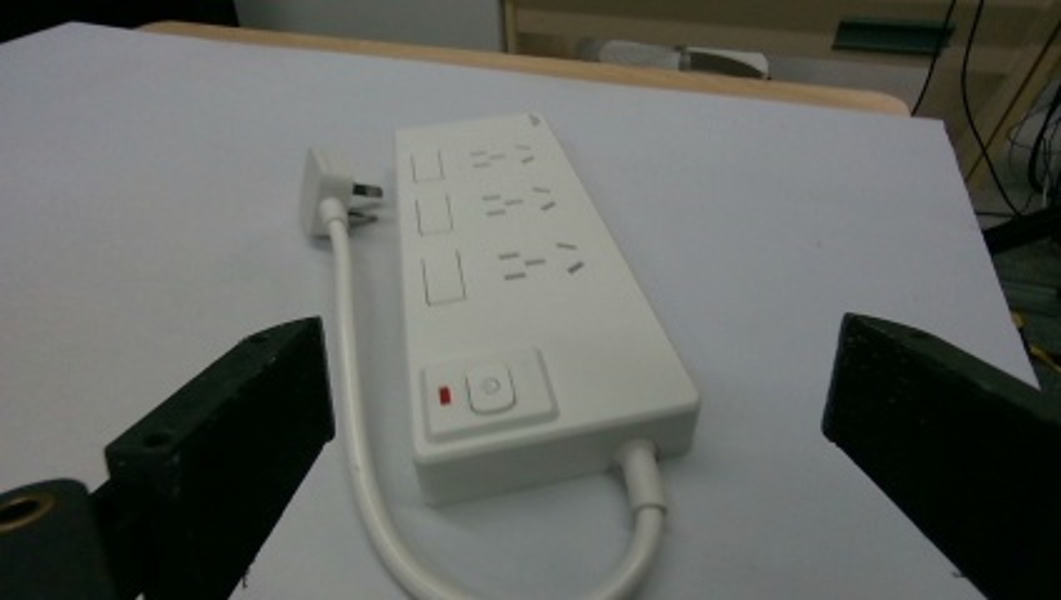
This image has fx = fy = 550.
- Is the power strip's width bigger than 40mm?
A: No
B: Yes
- B
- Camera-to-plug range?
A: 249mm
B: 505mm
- A
